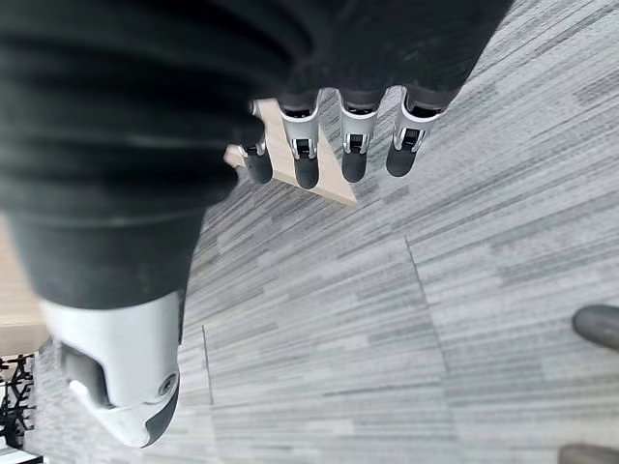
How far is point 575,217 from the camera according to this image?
492 mm

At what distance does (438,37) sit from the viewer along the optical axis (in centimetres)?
6.7

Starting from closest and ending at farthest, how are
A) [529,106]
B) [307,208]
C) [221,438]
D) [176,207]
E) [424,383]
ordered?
1. [176,207]
2. [529,106]
3. [424,383]
4. [307,208]
5. [221,438]

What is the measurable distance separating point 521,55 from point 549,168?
0.717 feet

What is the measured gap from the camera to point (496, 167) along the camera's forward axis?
0.57 m

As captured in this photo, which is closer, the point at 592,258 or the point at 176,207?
the point at 176,207

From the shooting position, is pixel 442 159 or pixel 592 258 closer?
pixel 592 258

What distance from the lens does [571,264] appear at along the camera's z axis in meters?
0.49

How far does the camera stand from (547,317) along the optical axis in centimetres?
51.1

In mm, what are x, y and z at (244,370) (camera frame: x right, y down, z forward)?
(-168, 409, 1016)

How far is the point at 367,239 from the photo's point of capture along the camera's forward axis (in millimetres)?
734

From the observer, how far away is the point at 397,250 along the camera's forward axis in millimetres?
684

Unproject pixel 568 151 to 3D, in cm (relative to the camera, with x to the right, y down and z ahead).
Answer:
(44.9, -15.8, 50.2)

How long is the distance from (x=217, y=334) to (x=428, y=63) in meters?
1.17

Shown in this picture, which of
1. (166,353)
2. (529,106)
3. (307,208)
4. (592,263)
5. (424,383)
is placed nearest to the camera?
(166,353)

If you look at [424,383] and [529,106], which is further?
[424,383]

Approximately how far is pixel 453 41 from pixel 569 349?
62.2 cm

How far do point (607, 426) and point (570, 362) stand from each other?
0.10m

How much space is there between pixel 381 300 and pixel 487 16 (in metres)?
0.68

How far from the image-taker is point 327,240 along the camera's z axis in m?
0.81

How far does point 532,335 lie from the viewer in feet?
1.71

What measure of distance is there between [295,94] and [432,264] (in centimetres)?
62.8

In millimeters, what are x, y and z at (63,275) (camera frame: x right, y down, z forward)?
(-48, 6, 64)
